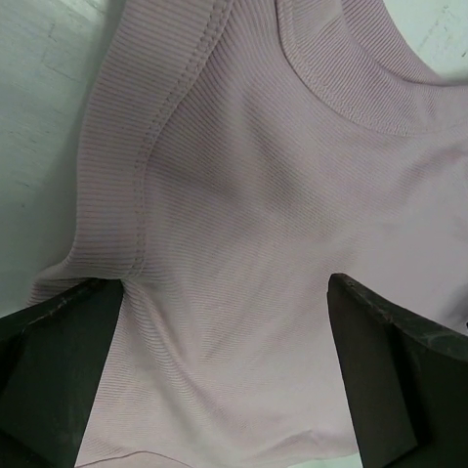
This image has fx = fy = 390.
Looking at the image, is the ribbed cloth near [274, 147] situated on the gripper's left or right?
Right, that's it.
How far must I push the gripper forward so the fingertips line up with the ribbed cloth?
Still 44mm.
